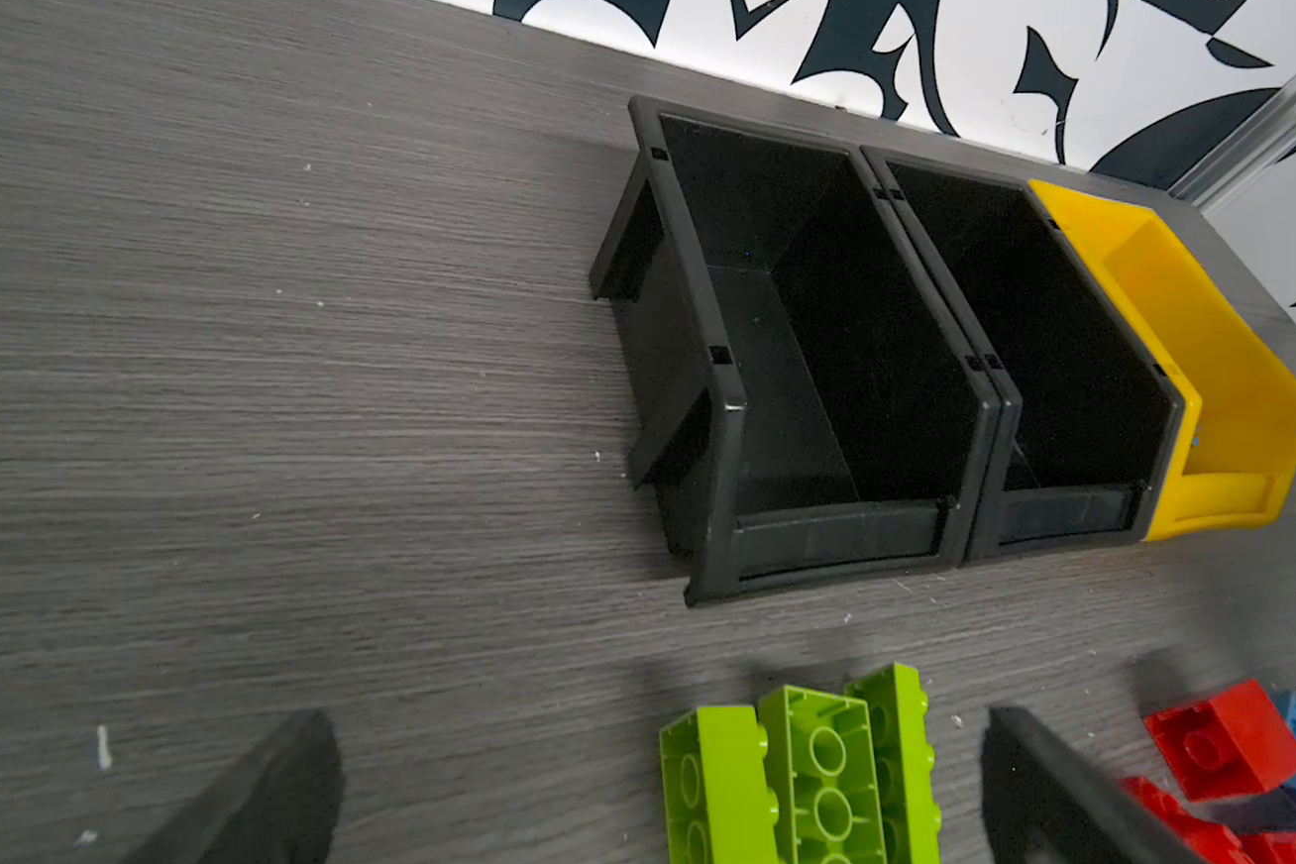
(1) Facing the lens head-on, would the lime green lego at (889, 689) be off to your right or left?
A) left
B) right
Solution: A
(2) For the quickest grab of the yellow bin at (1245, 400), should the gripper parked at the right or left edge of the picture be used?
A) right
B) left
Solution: A
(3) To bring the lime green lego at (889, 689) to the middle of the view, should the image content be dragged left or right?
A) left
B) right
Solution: A
